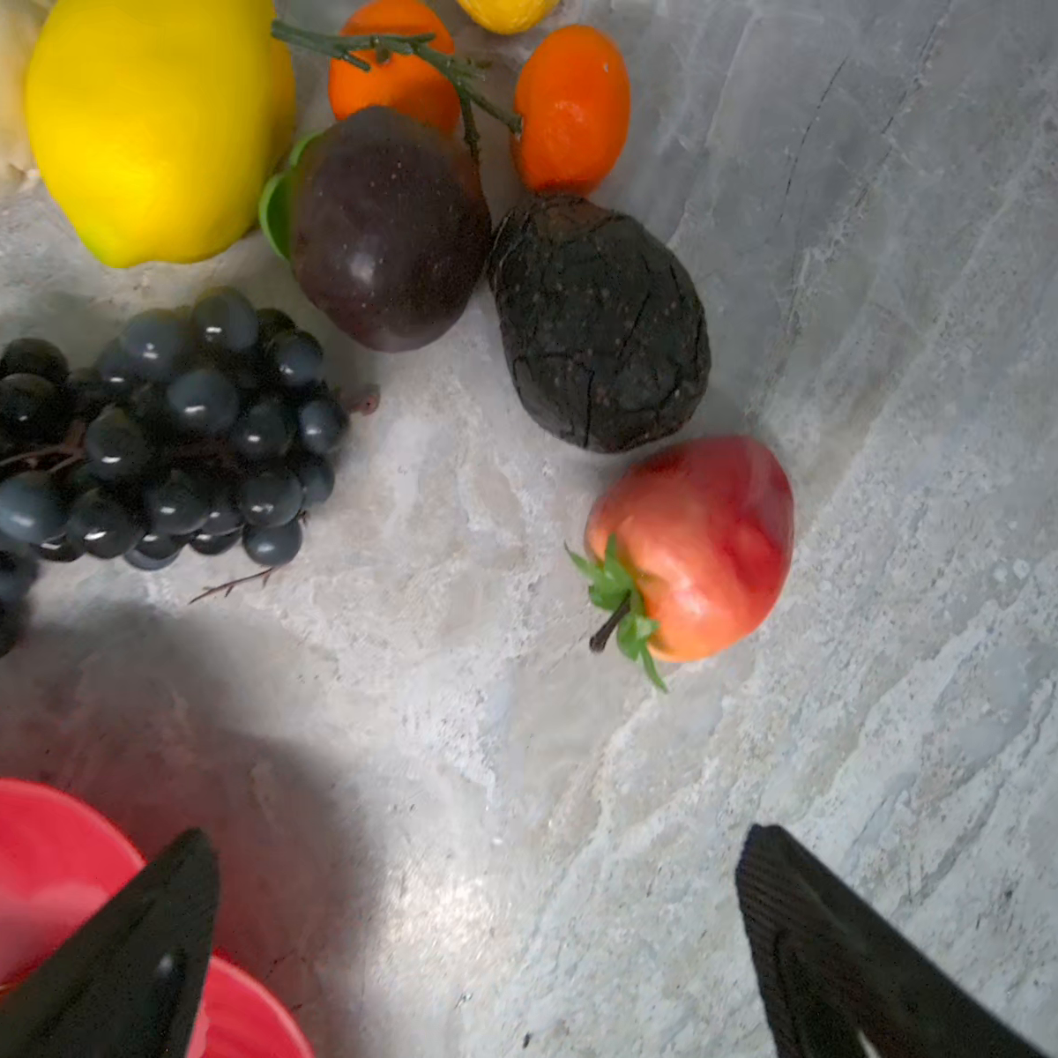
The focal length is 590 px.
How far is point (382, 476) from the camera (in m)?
0.214
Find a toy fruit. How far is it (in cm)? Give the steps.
Pixel: (691, 526)
Opposite edges: (600, 606), (790, 489)
Apparent size = sqrt((790 - 600)^2 + (606 - 489)^2) = 223 px
Real size ≈ 6.8 cm
Distance from the camera = focal length * real size / apparent size = 590 * 6.8 / 223 = 18.0 cm
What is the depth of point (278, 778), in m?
0.217
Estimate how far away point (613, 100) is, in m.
0.173
